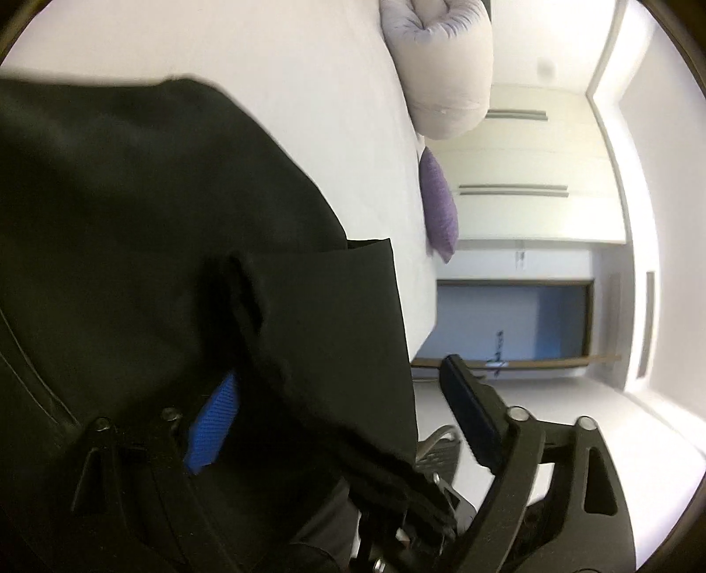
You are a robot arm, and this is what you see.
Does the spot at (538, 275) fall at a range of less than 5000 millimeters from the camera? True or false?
True.

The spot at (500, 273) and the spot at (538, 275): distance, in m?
0.419 meters.

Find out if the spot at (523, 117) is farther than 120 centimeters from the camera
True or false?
True.

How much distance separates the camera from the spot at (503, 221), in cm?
205.6 centimeters.

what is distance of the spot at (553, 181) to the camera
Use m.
1.771 meters.

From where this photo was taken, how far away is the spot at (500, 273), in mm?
2274 millimeters.

